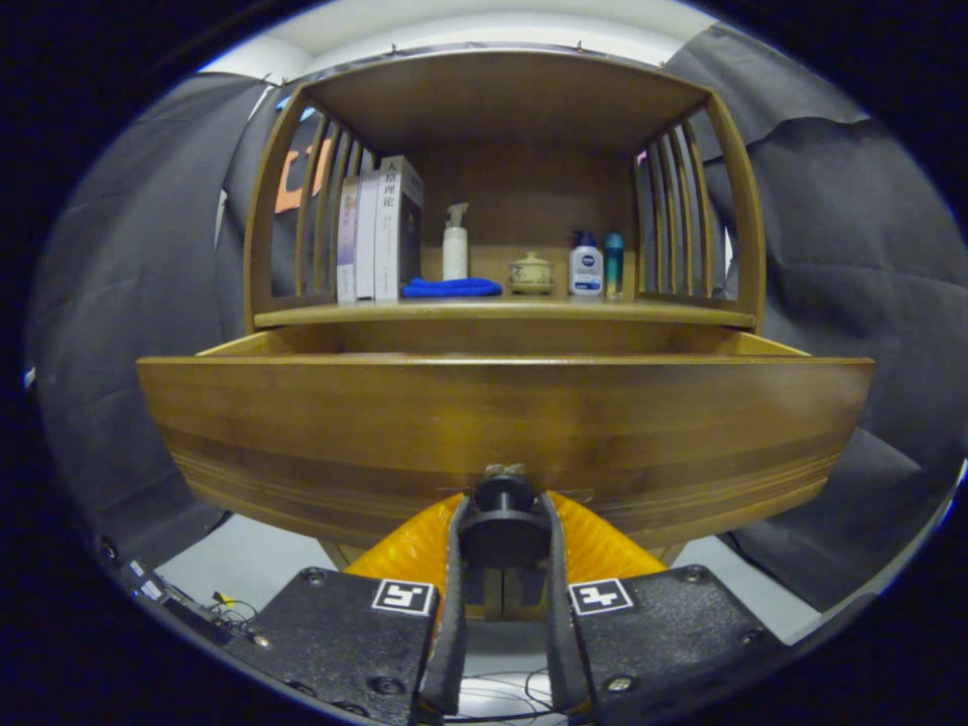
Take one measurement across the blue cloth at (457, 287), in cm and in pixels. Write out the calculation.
Actual size ≈ 14.1 cm
Edges: (405, 287), (500, 287)
Size in pixels = 500 - 405 = 95 px
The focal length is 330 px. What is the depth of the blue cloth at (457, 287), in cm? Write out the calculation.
Depth = focal length · actual size / size in pixels = 330 · 14.1 / 95 = 49.0 cm
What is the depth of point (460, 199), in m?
0.54
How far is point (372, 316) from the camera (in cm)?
25.6
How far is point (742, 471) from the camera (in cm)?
14.1
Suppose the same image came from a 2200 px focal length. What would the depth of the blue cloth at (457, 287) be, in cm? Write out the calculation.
Depth = focal length · actual size / size in pixels = 2200 · 14.1 / 95 = 326.5 cm
